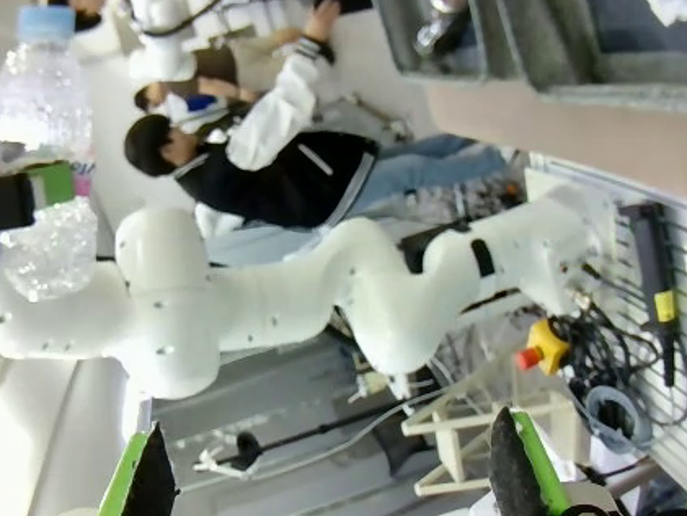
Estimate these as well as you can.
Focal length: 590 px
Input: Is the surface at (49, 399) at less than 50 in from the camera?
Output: no
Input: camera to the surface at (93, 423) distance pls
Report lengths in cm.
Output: About 379.2 cm from the camera.
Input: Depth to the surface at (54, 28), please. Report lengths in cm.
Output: Somewhere near 27.4 cm.
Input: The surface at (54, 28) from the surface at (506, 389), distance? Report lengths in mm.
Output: Approximately 2537 mm.
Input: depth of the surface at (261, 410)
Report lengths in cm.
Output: About 452.0 cm from the camera.
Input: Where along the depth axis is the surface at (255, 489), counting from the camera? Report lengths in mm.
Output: Maybe 3835 mm.
